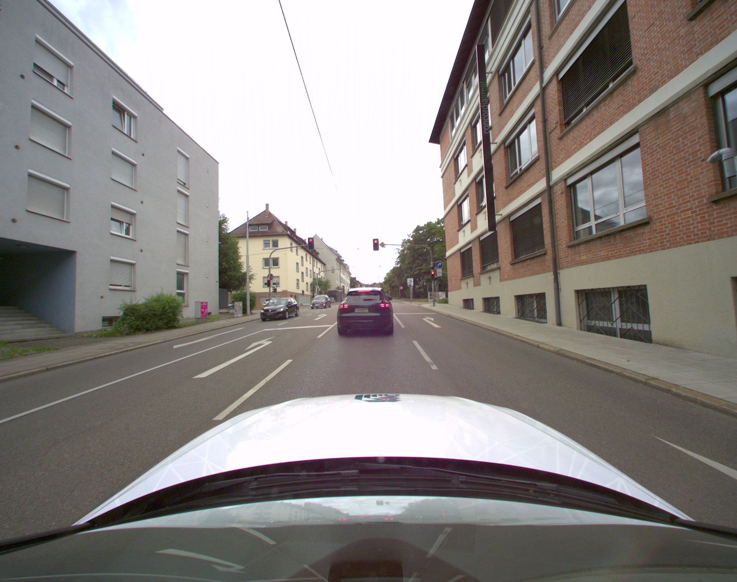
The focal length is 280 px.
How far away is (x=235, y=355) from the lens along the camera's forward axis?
23.6 feet

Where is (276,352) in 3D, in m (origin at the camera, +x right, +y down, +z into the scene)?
(-2.50, 1.61, 7.11)

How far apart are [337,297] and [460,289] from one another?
54820mm

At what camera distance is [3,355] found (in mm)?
8123

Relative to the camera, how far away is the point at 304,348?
7.60 m

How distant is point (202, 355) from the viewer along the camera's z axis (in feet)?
24.7

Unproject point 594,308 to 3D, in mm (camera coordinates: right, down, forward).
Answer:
(6741, 569, 8437)

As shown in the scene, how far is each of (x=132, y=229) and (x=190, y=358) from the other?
495 inches

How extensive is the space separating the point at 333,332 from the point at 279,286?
3451cm

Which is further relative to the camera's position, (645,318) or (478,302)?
(478,302)

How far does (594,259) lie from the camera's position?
8.13m

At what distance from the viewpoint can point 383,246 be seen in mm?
24632

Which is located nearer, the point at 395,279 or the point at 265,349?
the point at 265,349

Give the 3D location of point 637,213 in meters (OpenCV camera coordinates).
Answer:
(6.69, -1.89, 6.99)

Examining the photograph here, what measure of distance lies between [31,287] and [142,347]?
7.43 metres

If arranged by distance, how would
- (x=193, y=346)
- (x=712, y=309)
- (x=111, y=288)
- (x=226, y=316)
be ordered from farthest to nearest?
(x=226, y=316), (x=111, y=288), (x=193, y=346), (x=712, y=309)

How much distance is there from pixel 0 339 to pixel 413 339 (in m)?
14.6

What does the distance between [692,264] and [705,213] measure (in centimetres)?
100

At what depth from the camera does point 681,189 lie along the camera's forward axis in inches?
228

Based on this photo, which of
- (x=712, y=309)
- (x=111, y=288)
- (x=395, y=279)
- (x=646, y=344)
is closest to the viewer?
(x=712, y=309)

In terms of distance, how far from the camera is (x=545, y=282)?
10.4 m

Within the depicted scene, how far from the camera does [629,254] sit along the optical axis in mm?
7023

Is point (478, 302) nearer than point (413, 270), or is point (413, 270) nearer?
point (478, 302)
